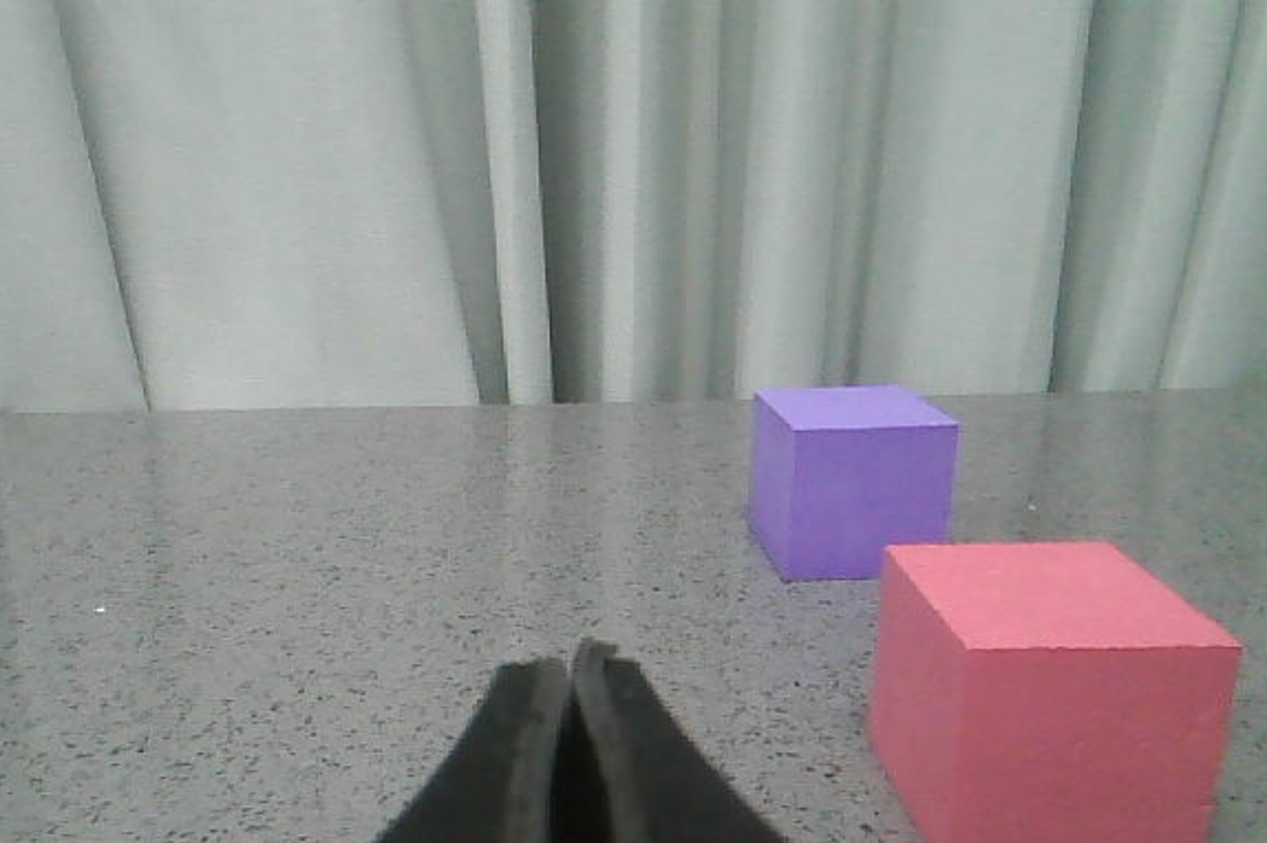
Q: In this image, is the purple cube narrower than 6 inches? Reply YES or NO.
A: YES
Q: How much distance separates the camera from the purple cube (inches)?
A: roughly 15.4 inches
